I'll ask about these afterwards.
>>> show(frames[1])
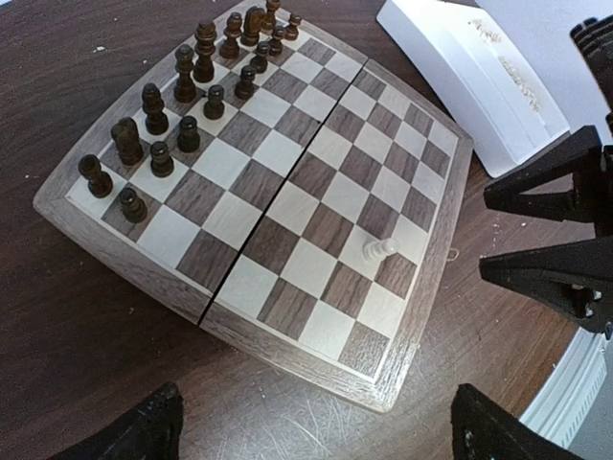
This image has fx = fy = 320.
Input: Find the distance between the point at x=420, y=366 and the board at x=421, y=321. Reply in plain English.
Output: From the point at x=420, y=366 to the board at x=421, y=321 it is 0.047 m.
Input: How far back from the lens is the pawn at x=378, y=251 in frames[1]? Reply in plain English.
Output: The photo places the pawn at x=378, y=251 in frames[1] at a depth of 0.214 m.
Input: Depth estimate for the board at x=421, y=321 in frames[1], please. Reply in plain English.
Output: The camera is separated from the board at x=421, y=321 in frames[1] by 0.229 m.
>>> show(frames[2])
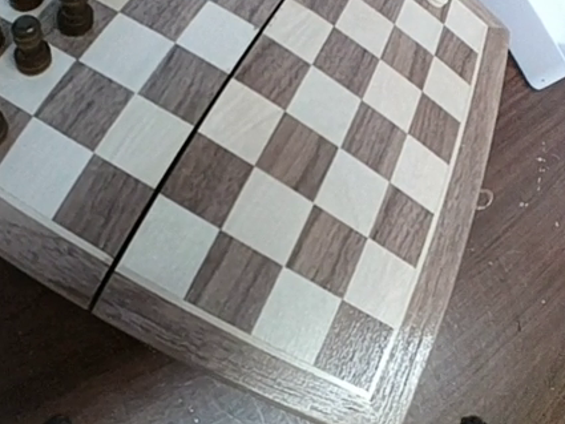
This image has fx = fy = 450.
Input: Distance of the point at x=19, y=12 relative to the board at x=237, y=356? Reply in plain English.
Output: The board at x=237, y=356 and the point at x=19, y=12 sit about 0.173 m from each other.
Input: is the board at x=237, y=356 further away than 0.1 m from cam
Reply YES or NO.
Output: YES
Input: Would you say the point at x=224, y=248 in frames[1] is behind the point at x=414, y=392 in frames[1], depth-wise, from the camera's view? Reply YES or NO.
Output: NO
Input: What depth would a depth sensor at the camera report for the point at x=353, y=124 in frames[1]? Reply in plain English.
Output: The point at x=353, y=124 in frames[1] appears at a camera distance of 0.256 m.
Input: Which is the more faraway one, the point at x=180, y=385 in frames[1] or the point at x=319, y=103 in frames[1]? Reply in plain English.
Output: Comparing the point at x=180, y=385 in frames[1] with the point at x=319, y=103 in frames[1], the object at greater depth is the point at x=319, y=103 in frames[1].
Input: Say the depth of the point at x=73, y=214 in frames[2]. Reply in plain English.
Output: The depth of the point at x=73, y=214 in frames[2] is 0.153 m.
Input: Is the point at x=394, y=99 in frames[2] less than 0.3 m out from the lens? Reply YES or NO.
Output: YES
